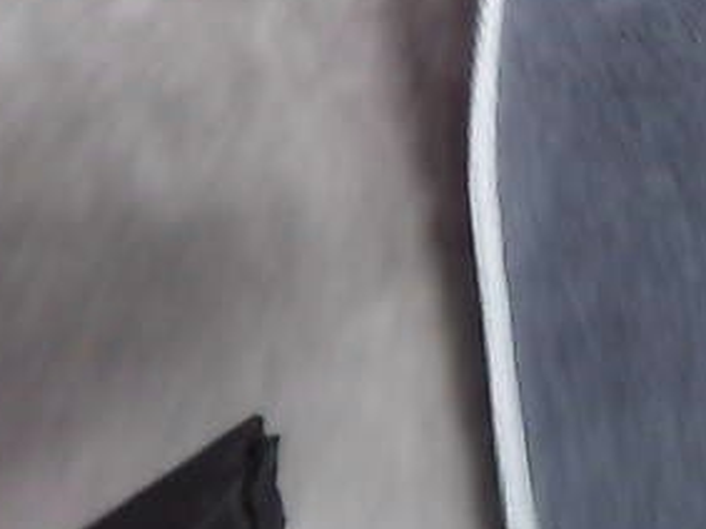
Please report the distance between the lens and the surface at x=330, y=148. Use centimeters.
18.8 centimeters

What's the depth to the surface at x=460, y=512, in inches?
7.4 inches

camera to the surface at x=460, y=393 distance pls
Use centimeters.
19.2 centimeters

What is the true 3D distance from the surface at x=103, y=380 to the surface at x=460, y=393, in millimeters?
58 millimeters

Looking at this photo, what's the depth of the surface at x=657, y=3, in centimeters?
22.4 centimeters

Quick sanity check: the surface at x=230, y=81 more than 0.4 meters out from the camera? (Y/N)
N

